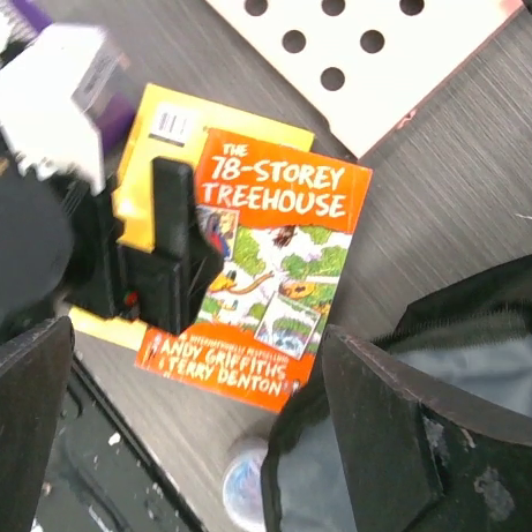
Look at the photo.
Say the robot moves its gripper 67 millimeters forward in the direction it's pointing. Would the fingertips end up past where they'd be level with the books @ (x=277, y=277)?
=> No
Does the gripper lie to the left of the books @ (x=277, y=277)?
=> Yes
